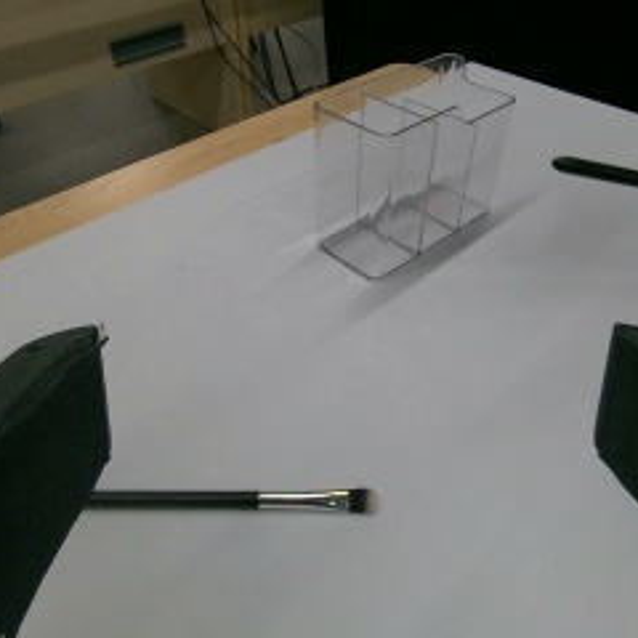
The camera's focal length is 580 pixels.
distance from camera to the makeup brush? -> ~0.259 m
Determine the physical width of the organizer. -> ~0.134 m
